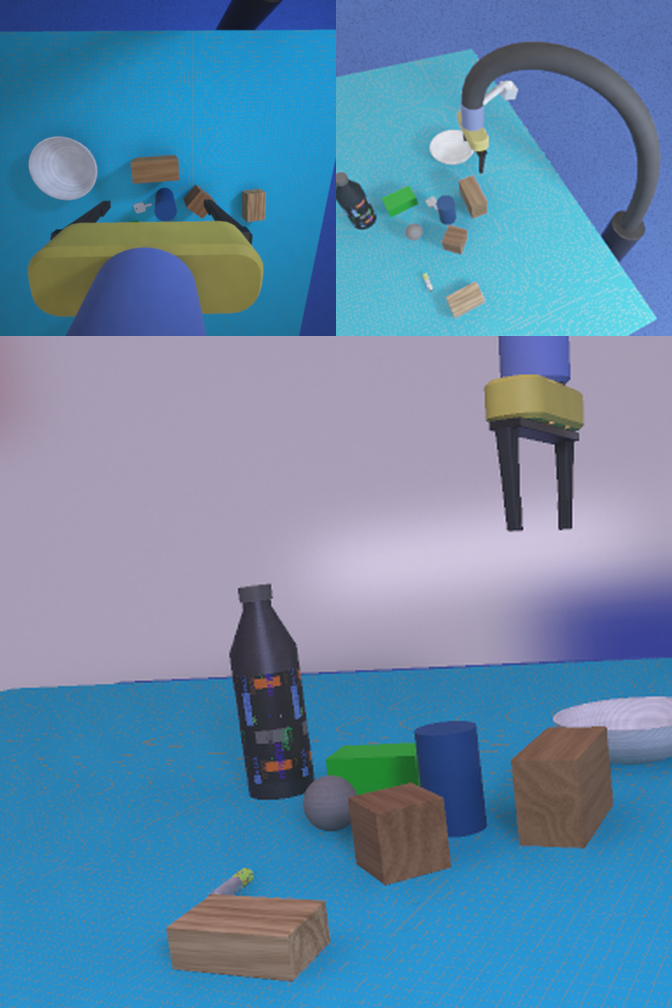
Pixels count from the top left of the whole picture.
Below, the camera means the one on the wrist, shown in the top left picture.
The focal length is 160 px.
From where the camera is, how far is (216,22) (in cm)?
83.5

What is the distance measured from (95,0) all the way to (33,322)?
1334 millimetres

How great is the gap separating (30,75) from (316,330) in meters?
2.57

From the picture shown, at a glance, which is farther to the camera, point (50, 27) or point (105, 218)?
point (50, 27)

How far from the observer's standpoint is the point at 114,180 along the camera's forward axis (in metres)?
0.37

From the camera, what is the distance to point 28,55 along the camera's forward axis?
12.06 inches

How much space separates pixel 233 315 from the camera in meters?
0.49

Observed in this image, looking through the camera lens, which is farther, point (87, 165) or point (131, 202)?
point (131, 202)

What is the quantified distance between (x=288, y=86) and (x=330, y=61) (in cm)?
10.1

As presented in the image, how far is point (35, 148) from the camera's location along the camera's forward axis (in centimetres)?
30.9

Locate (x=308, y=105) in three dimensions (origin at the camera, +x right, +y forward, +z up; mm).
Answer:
(324, 359, 145)

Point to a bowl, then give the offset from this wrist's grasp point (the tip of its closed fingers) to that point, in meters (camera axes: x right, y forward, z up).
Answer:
[63, 168], offset (-0.228, 0.190, 0.037)

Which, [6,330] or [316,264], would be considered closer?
[6,330]

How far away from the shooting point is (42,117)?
1.092 ft

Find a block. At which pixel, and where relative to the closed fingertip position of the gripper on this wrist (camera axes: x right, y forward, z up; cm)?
(154, 169), offset (-1.4, 14.5, 3.4)

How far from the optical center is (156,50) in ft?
1.04

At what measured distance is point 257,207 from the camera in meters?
0.38

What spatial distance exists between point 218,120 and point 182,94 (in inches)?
3.87

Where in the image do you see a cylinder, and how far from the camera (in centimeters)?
(165, 204), 31.1 centimeters

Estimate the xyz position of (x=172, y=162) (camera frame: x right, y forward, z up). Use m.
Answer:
(0.009, 0.309, 0.011)

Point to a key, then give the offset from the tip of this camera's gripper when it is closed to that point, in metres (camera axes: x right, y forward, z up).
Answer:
(141, 207), offset (-0.055, 0.223, -0.061)
